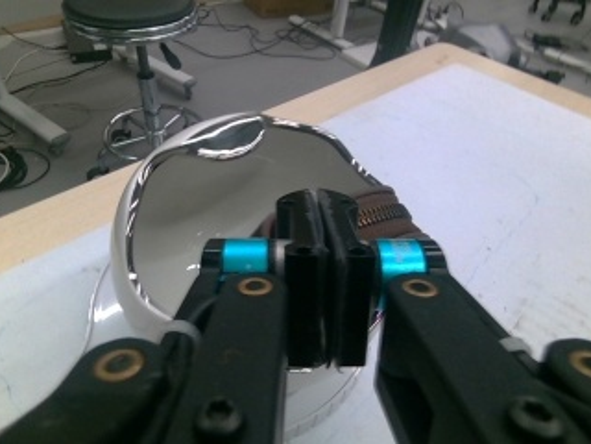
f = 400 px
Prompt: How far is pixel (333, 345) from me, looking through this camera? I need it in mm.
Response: 90 millimetres

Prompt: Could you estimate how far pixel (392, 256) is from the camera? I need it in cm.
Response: 8.9 centimetres

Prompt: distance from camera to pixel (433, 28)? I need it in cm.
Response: 244.6 centimetres

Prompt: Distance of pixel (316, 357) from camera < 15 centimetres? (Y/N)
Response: Y

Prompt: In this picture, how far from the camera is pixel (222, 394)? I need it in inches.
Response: 2.0 inches

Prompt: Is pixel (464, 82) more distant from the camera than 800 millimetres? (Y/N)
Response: N

